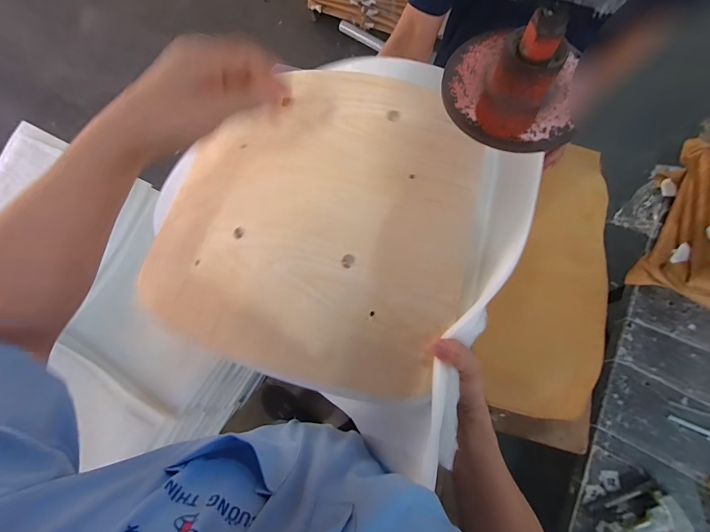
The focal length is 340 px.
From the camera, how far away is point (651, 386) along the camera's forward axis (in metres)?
0.904

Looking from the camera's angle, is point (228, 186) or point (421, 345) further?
point (228, 186)

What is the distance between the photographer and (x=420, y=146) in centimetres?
46.4

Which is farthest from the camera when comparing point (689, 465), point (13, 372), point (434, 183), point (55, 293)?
point (689, 465)

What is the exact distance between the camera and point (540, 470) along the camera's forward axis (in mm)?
1171

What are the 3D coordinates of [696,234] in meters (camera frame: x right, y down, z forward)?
(0.902, -0.082, 0.888)

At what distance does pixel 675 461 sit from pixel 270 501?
1092 millimetres

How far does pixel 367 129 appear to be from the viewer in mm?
486

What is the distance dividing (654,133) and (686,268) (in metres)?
1.785

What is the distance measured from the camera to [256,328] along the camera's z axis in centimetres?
44.6

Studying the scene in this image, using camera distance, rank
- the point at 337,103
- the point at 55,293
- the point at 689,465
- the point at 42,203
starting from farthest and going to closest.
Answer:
the point at 689,465 → the point at 337,103 → the point at 55,293 → the point at 42,203

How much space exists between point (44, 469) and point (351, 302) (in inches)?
11.81

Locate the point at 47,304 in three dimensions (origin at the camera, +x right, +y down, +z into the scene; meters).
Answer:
(-0.281, 0.035, 0.317)

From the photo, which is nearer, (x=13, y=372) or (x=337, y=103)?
(x=13, y=372)

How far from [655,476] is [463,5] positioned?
44.89 inches

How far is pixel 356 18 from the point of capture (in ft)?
7.356

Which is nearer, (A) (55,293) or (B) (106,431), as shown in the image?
(A) (55,293)

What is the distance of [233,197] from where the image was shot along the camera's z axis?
51.5 centimetres

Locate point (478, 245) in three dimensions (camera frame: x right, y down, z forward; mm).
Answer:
(160, -27, 440)

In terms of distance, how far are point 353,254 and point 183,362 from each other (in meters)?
0.856

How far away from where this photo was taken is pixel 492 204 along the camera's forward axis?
0.454 m

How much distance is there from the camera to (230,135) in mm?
533

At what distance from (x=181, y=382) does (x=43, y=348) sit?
0.802 m
